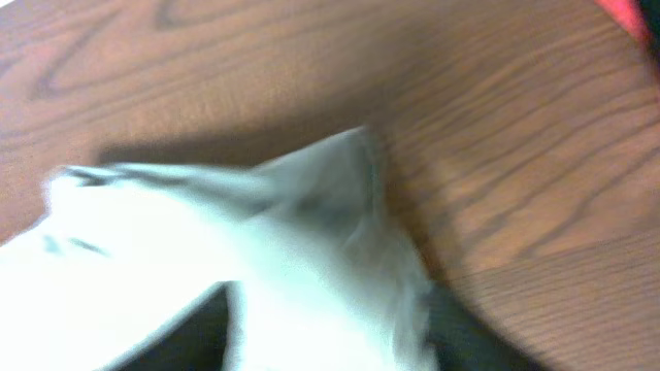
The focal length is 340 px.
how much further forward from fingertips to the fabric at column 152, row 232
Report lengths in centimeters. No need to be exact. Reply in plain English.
Ignoring sideways offset, the fabric at column 152, row 232 is ahead of the fingertips along the gripper's pointing direction by 14 cm.
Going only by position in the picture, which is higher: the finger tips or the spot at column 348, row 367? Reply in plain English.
The finger tips are higher in the picture.
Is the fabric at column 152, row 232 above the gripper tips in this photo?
Yes.
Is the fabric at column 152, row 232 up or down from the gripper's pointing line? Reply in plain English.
To aim directly at the fabric at column 152, row 232, the end effector must shift, in its own frame, down.
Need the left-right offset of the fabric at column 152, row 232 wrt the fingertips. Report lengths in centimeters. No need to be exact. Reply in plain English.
The lateral shift required before the jaws line up with the fabric at column 152, row 232 is 13 cm to the left.
